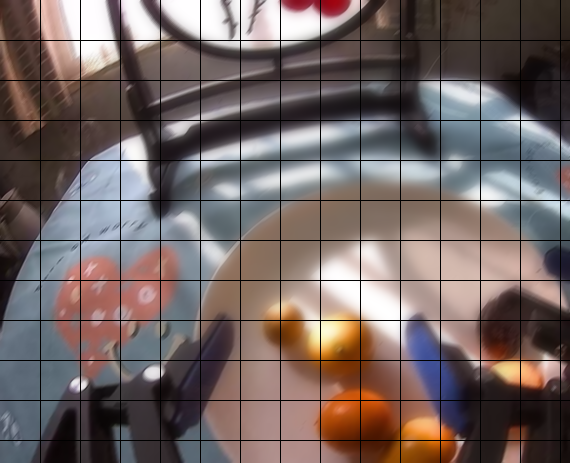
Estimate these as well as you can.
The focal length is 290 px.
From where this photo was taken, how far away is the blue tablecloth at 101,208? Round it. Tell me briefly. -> 35cm.
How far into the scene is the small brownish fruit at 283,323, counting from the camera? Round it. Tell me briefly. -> It's 17cm away.
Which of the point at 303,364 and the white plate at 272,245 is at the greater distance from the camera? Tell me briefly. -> Probably the white plate at 272,245.
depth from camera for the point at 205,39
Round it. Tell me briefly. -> The depth is 27cm.
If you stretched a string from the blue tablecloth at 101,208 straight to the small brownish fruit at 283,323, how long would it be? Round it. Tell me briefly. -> Estimated: 33cm.
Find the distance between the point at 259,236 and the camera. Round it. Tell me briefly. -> Roughly 22cm.
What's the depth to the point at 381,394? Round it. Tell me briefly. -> It's 15cm away.
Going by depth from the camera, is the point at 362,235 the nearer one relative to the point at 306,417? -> no
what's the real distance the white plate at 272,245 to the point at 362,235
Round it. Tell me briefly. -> Close to 8cm.
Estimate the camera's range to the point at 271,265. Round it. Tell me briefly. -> It's roughly 22cm from the lens.
